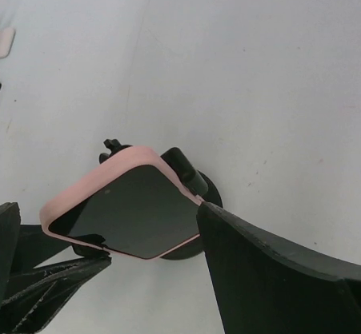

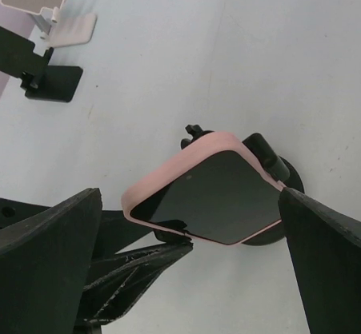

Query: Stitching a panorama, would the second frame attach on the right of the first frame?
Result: no
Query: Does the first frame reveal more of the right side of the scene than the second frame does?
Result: yes
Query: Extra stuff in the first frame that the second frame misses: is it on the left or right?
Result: right
